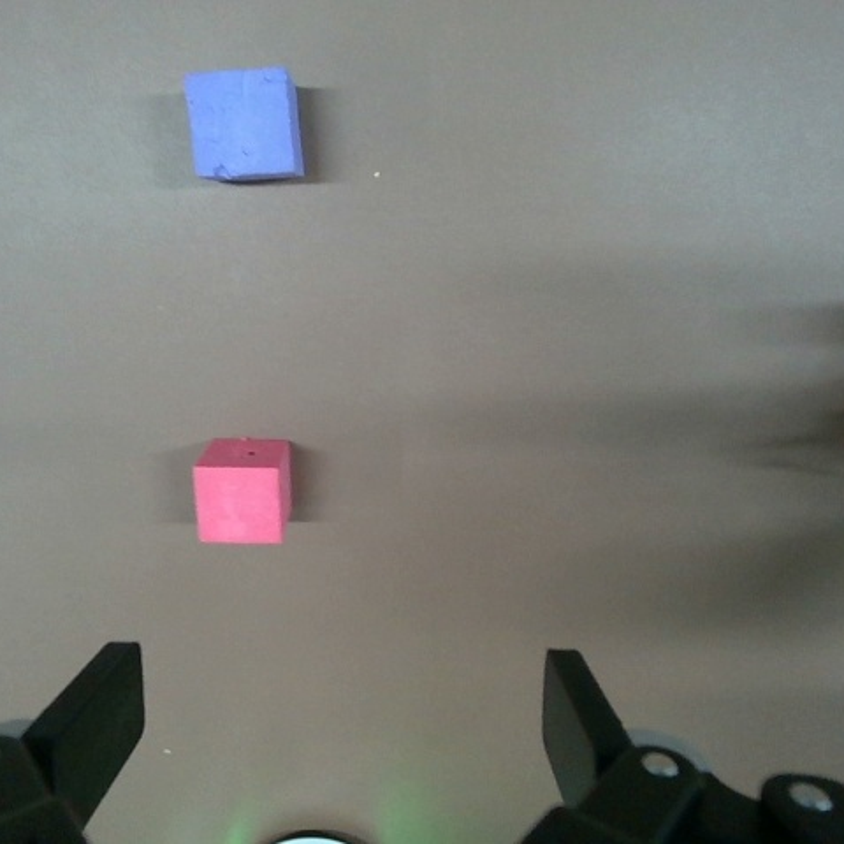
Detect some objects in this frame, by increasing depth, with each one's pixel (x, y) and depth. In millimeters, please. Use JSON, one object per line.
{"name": "blue cube", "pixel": [245, 122], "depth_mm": 408}
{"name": "pink cube", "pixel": [241, 486], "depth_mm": 480}

